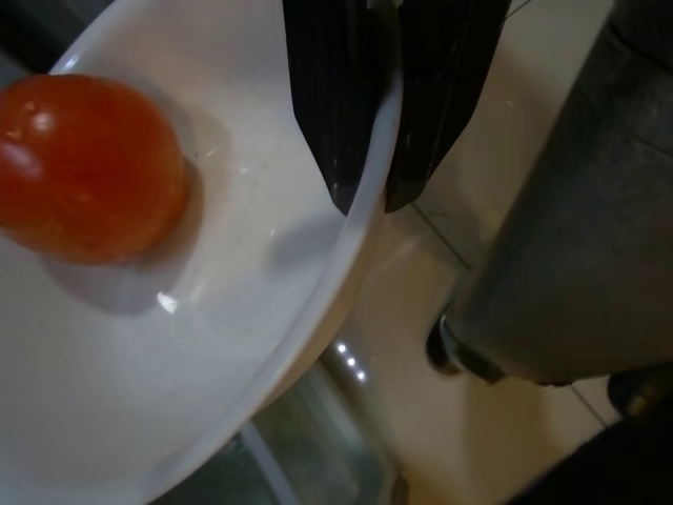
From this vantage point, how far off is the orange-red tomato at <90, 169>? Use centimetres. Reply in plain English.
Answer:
The orange-red tomato at <90, 169> lies at roughly 12.3 cm from the camera.
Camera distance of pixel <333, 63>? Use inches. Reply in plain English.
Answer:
Along the camera's viewing axis, pixel <333, 63> is 2.6 in out.
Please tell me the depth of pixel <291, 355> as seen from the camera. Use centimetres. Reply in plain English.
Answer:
The estimated depth of pixel <291, 355> from the camera is 7.2 cm.
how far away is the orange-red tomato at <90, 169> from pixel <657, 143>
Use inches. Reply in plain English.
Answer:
Pixel <657, 143> and the orange-red tomato at <90, 169> sit about 5.6 in from each other.
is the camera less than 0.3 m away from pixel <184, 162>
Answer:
yes
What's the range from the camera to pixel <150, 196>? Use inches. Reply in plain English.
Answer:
Pixel <150, 196> appears at a camera distance of 5.3 in.
